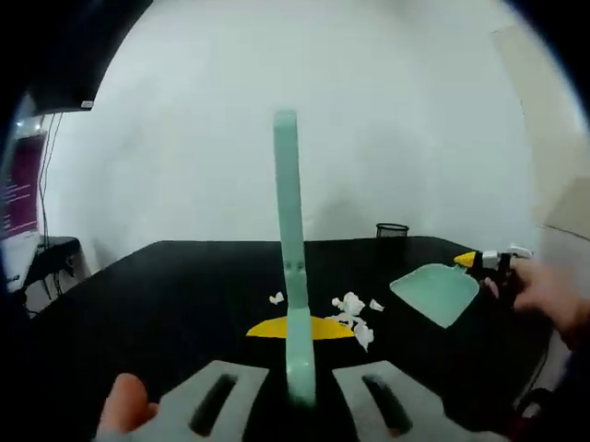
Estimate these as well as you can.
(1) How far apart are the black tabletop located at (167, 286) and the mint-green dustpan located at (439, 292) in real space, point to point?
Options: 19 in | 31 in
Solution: 19 in
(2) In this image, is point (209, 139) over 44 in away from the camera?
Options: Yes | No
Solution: No
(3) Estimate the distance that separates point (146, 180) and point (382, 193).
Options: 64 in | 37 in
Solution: 37 in
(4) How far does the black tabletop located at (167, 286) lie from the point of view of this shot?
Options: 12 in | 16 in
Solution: 12 in
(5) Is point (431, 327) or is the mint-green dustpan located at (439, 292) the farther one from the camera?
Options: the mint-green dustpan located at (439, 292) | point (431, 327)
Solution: the mint-green dustpan located at (439, 292)
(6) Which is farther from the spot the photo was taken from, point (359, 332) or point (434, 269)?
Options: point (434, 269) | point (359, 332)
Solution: point (434, 269)
